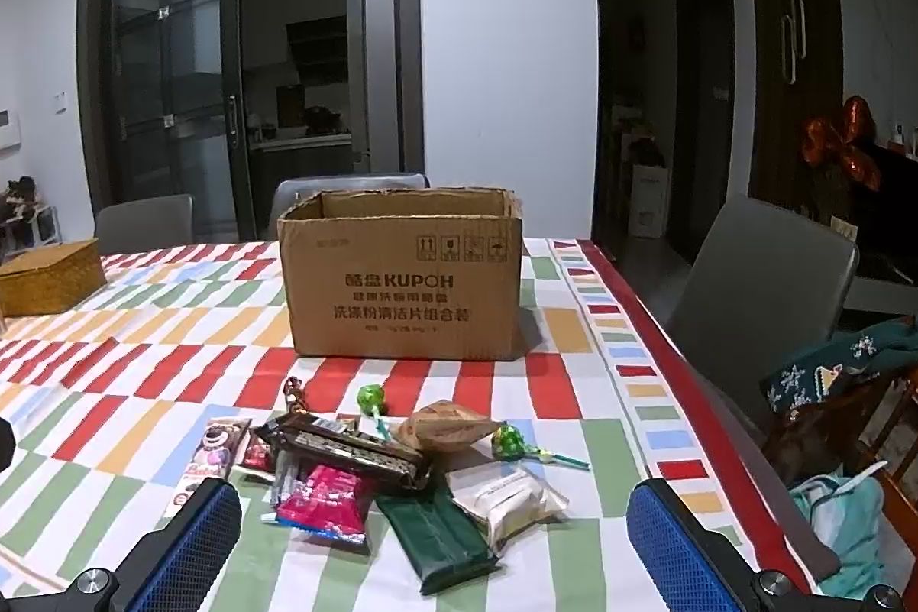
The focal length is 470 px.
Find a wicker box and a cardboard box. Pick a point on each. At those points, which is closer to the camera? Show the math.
Wicker box: pixel (52, 278), depth ≈ 62.7 cm
Cardboard box: pixel (387, 274), depth ≈ 44.1 cm
Comparison: 44.1 < 62.7
Closer to the camera: cardboard box
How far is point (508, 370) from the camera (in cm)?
46.7
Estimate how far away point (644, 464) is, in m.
0.337
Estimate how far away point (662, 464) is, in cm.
33.4
